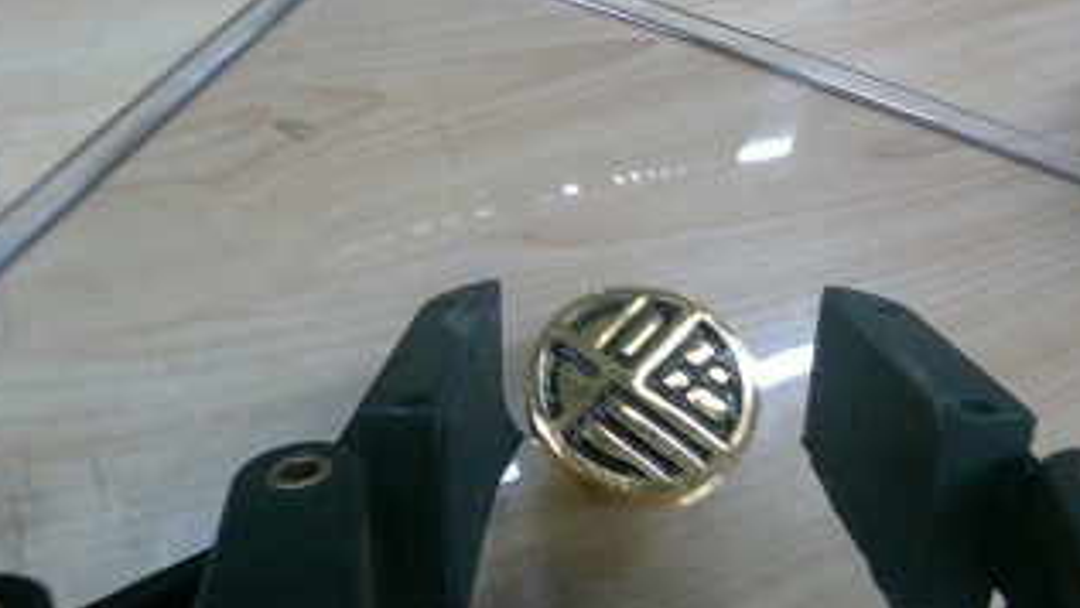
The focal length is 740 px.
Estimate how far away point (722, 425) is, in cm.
10.2
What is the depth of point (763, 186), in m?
0.17
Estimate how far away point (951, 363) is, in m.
0.08
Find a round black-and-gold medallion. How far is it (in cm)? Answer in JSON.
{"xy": [637, 387], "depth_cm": 10.3}
